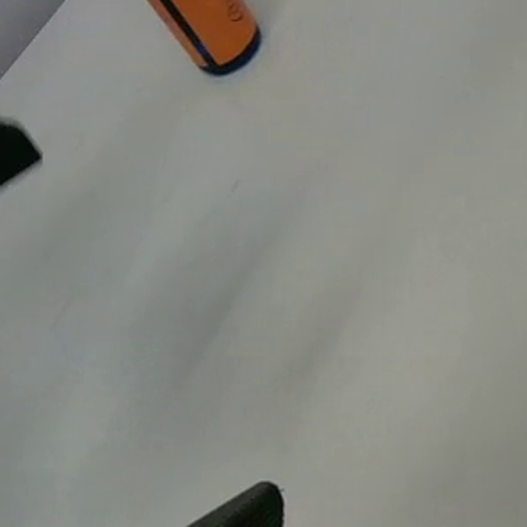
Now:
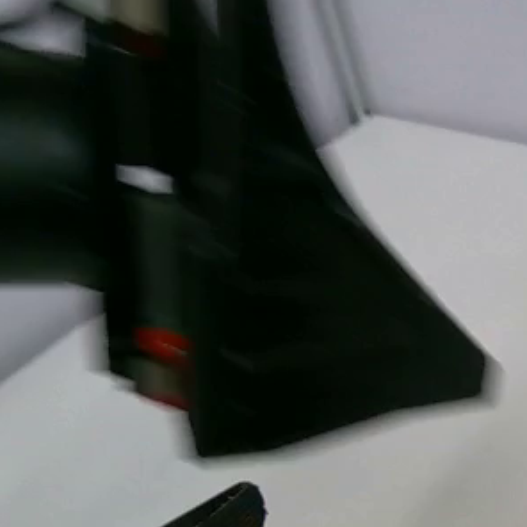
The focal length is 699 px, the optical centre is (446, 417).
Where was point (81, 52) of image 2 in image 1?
moved
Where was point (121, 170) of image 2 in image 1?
moved
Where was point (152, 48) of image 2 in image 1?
moved
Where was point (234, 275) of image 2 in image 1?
moved
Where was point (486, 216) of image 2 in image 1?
out of view
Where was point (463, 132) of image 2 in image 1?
out of view
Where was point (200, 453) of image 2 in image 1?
moved
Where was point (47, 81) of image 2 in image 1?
moved
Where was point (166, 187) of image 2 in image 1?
out of view
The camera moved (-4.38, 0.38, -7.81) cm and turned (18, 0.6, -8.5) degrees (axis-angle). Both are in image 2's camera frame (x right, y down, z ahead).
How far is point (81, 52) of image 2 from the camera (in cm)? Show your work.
Match in image 1: it moved, so can't triangulate
Depth ≈ 14.3 cm
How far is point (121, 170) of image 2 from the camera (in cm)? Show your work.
Match in image 1: it moved, so can't triangulate
Depth ≈ 14.9 cm
